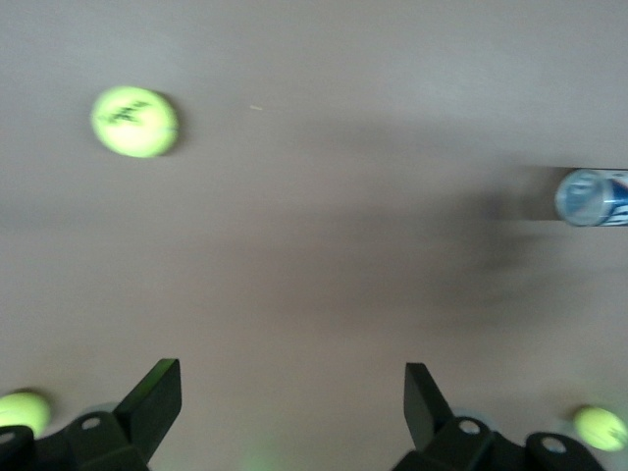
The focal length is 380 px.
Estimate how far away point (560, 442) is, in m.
0.10
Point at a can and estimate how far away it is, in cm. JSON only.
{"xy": [592, 195], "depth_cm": 46.2}
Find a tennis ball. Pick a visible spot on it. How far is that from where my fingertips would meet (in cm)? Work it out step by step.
Where the fingertips would meet: at (293, 383), depth ≈ 16.4 cm
Tennis ball: at (133, 120), depth ≈ 35.5 cm
Forward = object depth - fingertip depth = 35.5 - 16.4 = 19.1 cm
Right of the fingertips ≈ -16.2 cm
Down from the fingertips ≈ -17.5 cm
Straight-line distance = sqrt(forward^2 + right^2 + down^2) = sqrt(19.1^2 + (-16.2)^2 + (-17.5)^2) = 30.6 cm
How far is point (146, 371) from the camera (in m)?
0.52
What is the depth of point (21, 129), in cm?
39.6
